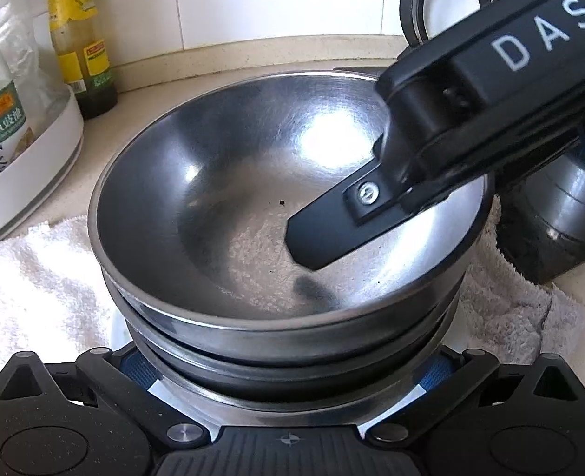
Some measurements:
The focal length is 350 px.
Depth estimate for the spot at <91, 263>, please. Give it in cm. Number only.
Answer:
22.1
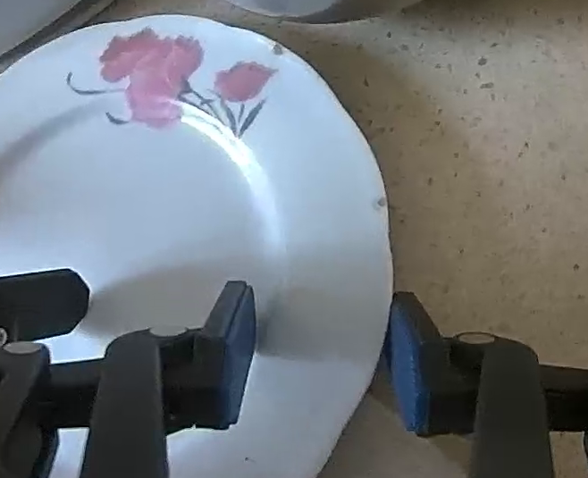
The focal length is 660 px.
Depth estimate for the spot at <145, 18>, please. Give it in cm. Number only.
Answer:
21.5
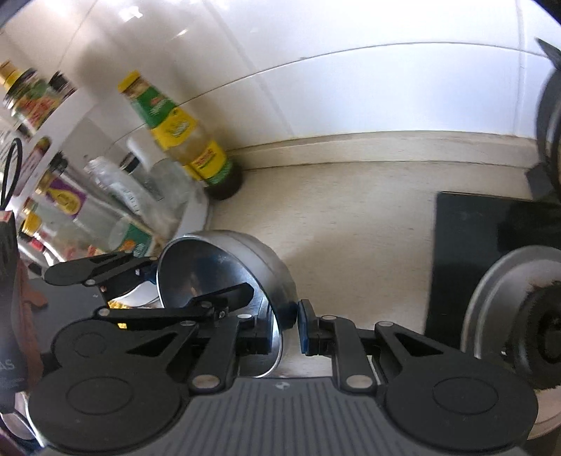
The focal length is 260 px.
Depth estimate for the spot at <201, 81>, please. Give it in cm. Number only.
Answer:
31.7
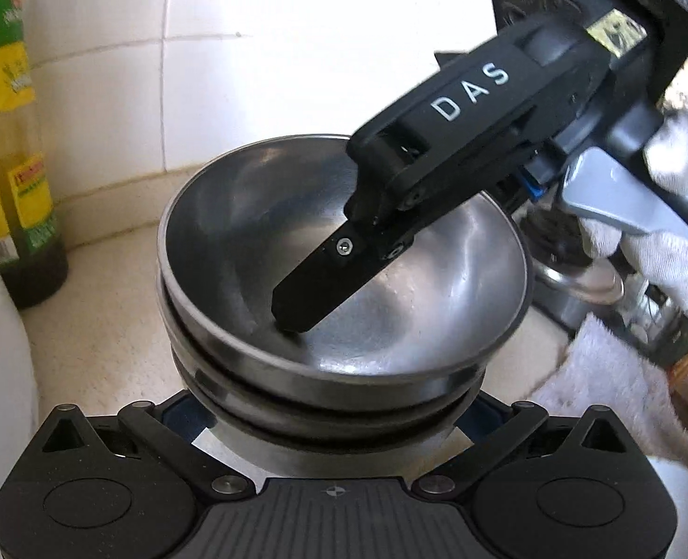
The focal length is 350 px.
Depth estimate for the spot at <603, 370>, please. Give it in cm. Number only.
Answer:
19.3
